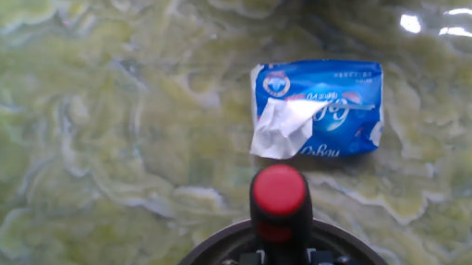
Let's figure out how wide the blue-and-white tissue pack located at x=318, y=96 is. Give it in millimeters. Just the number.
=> 141
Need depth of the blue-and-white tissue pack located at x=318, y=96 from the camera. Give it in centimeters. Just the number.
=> 45.5
